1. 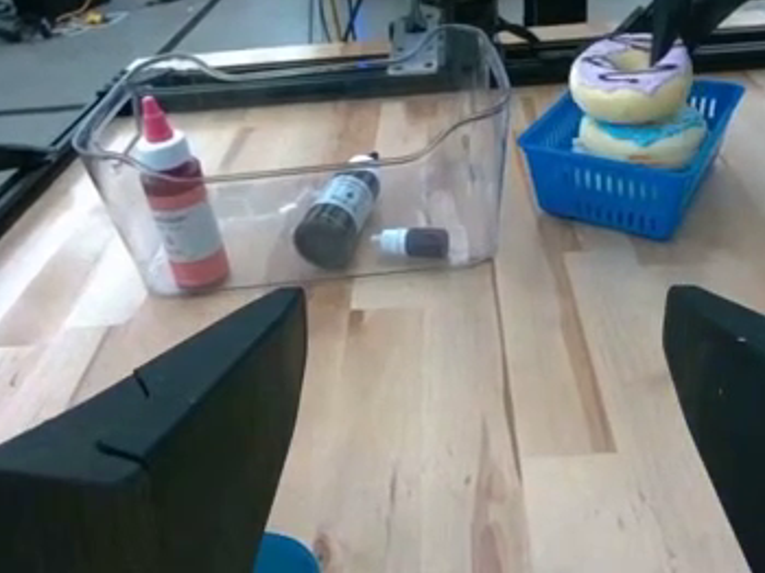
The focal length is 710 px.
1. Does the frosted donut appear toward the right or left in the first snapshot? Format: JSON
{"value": "right"}
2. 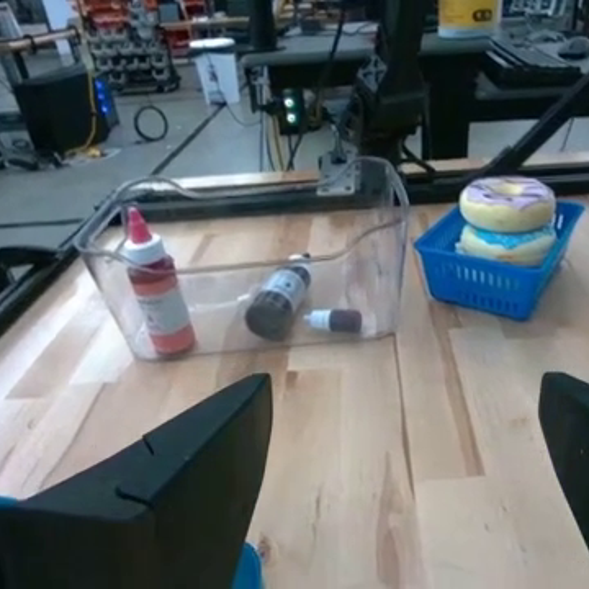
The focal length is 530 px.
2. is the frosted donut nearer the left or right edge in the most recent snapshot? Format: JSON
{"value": "right"}
